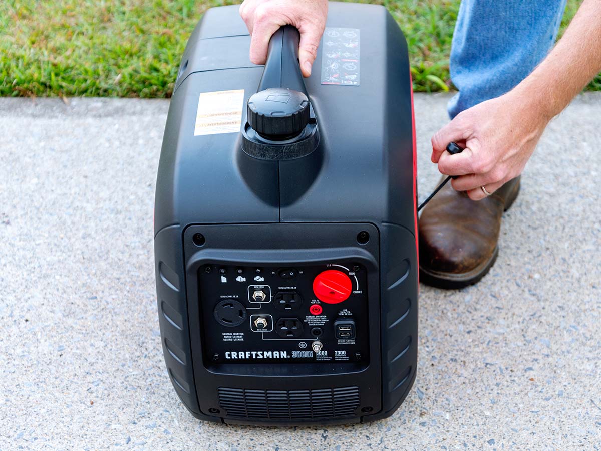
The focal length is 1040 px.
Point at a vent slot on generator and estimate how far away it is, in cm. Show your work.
Location: (289, 403)
Edge pixels: (219, 403), (358, 402)
Apparent size = sqrt((358 - 219)**2 + (403 - 402)**2) = 139 px
Real size ~ 17.6 cm
Distance from the camera = focal length * real size / apparent size = 1040 * 17.6 / 139 = 131.7 cm
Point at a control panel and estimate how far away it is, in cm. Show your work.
Location: (284, 312)
Edge pixels: (199, 310), (367, 315)
Apparent size = sqrt((367 - 199)**2 + (315 - 310)**2) = 168 px
Real size ~ 20.6 cm
Distance from the camera = focal length * real size / apparent size = 1040 * 20.6 / 168 = 127.5 cm
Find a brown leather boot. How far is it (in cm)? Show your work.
Location: (461, 235)
Edge pixels: (426, 283), (517, 177)
Apparent size = sqrt((517 - 426)**2 + (283 - 177)**2) = 140 px
Real size ~ 21.2 cm
Distance from the camera = focal length * real size / apparent size = 1040 * 21.2 / 140 = 157.5 cm
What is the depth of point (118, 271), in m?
1.61
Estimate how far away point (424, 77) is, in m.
2.00
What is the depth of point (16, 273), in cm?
160.5
